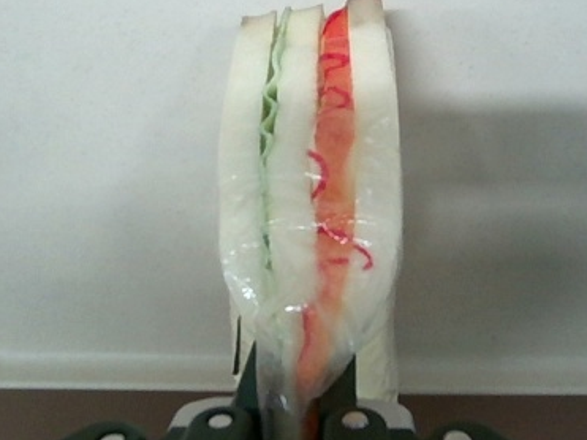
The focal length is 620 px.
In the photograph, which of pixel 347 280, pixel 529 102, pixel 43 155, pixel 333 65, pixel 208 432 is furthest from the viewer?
pixel 43 155

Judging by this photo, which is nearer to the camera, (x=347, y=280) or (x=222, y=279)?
(x=347, y=280)

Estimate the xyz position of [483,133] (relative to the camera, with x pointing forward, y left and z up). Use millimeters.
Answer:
(215, -69, 31)

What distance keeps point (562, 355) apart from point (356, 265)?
13.4 centimetres

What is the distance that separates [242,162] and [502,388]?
15.1cm

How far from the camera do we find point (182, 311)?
26.1 cm

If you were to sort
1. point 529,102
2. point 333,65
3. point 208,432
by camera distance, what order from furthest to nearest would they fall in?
point 529,102 → point 333,65 → point 208,432

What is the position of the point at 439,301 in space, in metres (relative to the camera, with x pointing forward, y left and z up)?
(0.242, -0.058, -0.032)

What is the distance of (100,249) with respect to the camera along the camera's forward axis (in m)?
0.257

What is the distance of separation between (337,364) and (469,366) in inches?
5.05

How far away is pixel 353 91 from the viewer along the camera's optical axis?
178 millimetres

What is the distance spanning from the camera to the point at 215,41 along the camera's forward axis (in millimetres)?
219

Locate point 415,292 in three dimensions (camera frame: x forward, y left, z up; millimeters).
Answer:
(242, -48, -28)

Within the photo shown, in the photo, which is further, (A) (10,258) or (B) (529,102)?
(A) (10,258)

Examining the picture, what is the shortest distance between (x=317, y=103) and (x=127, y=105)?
0.289 feet

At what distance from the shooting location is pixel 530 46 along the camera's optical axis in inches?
7.94

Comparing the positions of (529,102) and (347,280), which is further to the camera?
(529,102)

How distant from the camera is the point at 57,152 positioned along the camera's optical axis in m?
0.244

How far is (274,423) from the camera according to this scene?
14.3 centimetres

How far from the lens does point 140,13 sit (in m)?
0.219

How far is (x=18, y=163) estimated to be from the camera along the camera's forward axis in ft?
0.814

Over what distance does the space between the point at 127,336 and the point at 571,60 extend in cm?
20.7

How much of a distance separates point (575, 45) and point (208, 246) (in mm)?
156
